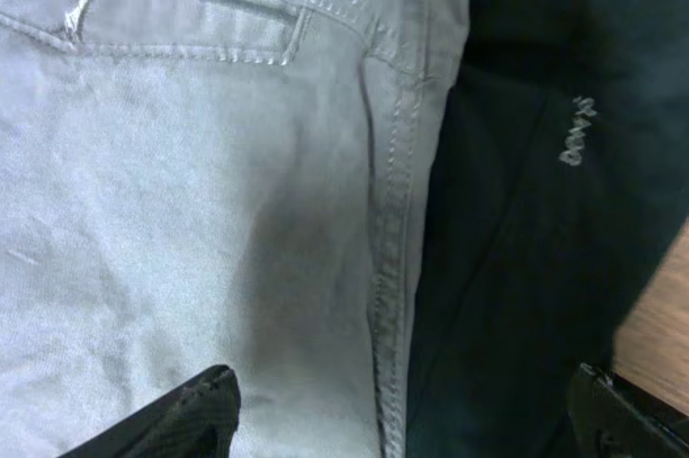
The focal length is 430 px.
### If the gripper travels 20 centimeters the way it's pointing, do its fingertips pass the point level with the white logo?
yes

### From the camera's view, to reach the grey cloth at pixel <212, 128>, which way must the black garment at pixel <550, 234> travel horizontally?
left

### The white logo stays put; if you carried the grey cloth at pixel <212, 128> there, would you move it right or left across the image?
right

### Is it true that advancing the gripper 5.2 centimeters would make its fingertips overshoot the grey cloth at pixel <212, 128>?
no

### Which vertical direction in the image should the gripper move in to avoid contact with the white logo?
down

